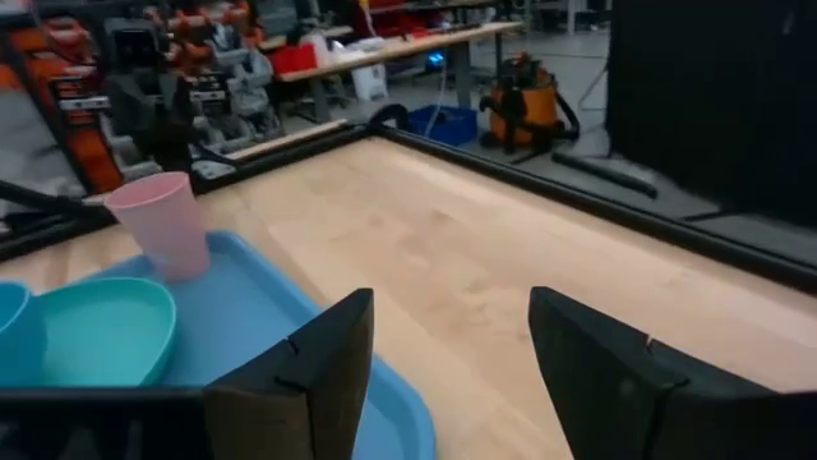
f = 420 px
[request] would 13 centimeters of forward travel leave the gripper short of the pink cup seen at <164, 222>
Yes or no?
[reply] yes
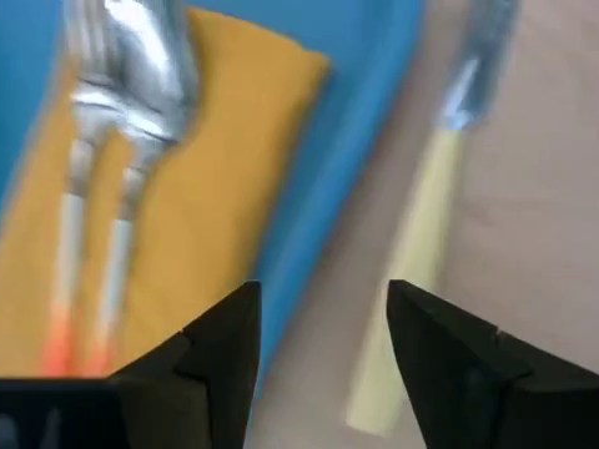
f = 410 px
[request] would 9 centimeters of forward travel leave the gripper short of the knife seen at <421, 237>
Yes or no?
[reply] no
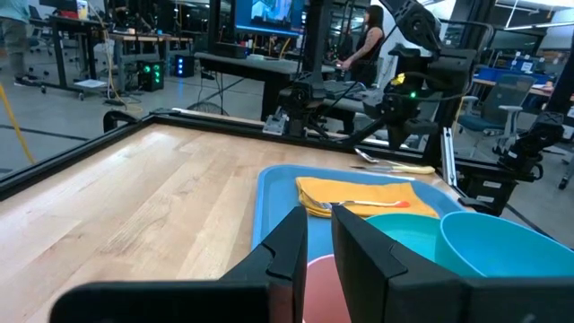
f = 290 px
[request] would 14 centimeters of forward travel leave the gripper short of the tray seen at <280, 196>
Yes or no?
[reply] yes
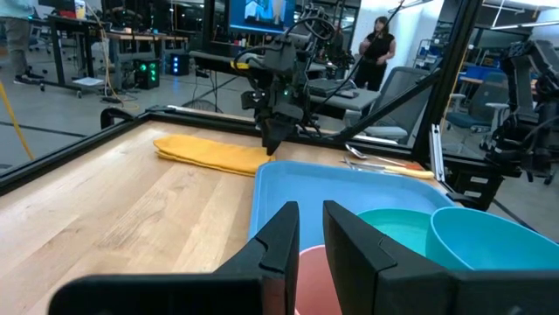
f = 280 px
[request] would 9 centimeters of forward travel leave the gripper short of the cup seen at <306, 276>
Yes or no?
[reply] no
